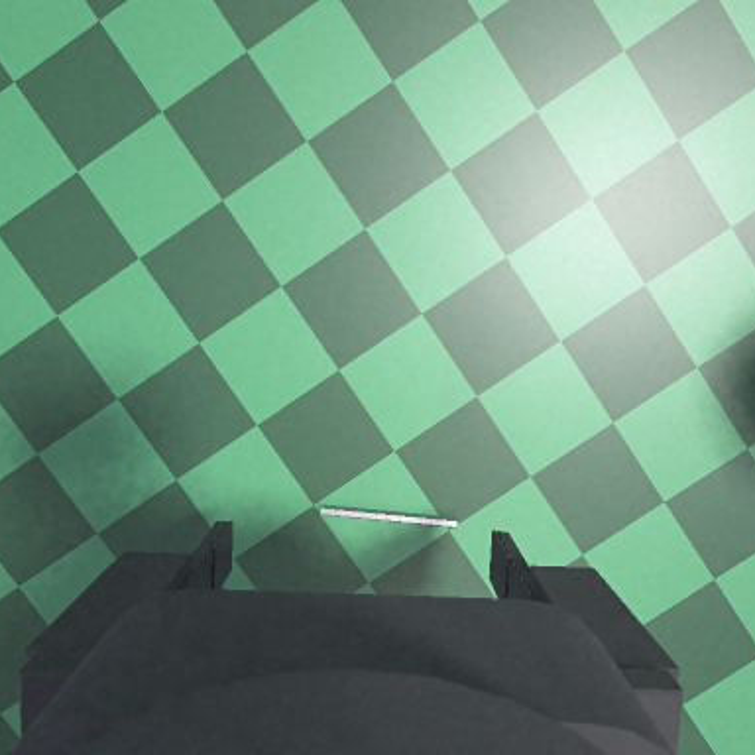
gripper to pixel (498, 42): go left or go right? It's right for pixel (498, 42).
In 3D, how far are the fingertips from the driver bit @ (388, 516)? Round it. Looks like 3 cm.
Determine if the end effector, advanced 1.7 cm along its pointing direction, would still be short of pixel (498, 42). Yes.
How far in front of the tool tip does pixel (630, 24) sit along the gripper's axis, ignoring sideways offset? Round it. 4 cm.
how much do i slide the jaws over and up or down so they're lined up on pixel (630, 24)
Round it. 8 cm to the right and 14 cm up, roughly.
